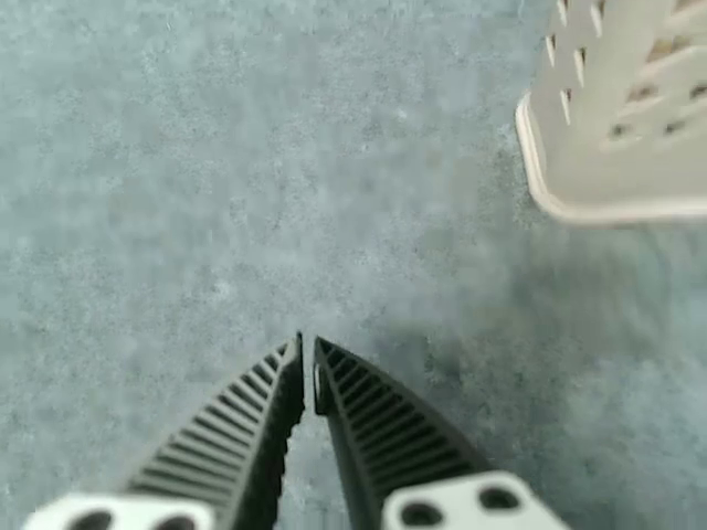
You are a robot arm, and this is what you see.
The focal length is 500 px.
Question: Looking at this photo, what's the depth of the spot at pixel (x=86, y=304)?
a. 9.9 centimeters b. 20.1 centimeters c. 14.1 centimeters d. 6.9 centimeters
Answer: b.

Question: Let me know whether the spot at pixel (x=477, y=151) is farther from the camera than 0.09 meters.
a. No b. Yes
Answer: b.

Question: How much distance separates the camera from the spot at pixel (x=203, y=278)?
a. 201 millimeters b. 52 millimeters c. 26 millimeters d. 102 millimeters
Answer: a.

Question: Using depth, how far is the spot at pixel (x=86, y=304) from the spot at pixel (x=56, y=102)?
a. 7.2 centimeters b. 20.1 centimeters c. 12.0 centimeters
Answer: c.

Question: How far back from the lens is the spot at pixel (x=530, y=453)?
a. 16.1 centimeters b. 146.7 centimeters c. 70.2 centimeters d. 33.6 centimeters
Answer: a.

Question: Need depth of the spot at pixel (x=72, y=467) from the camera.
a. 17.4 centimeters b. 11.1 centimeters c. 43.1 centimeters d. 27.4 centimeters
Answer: a.

